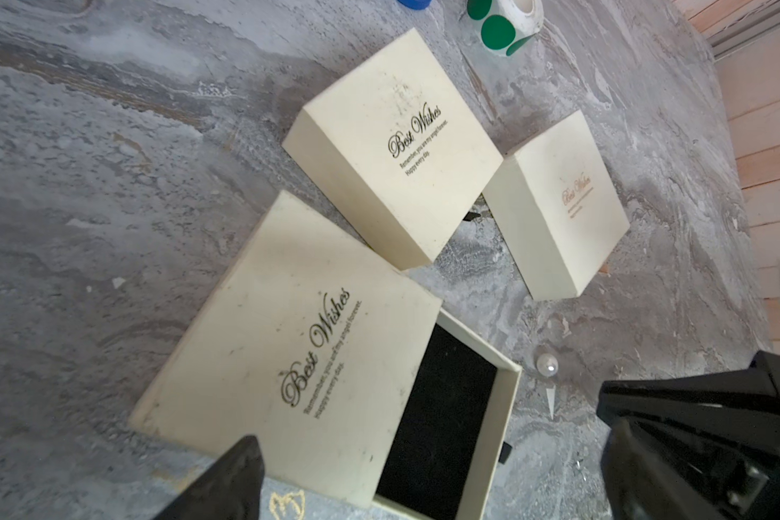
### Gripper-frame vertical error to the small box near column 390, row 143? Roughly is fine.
It's 0.05 meters up in the gripper's frame.

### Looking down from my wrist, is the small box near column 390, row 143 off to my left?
Yep.

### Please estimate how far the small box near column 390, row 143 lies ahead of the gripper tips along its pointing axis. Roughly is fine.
The small box near column 390, row 143 is 0.10 meters ahead.

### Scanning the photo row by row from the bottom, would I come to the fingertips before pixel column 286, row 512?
Nope.

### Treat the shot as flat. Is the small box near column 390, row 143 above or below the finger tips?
The small box near column 390, row 143 appears above the finger tips in the shot.

